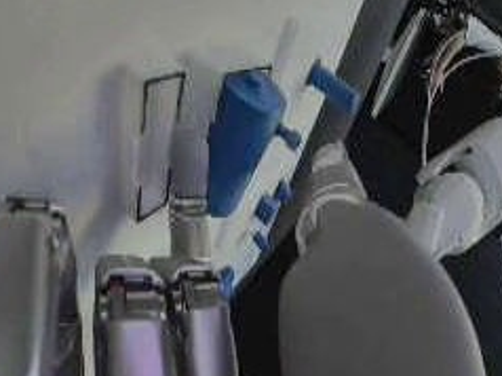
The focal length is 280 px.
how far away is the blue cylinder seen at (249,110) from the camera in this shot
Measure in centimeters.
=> 11 cm.
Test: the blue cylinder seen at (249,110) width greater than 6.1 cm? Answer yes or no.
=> No.
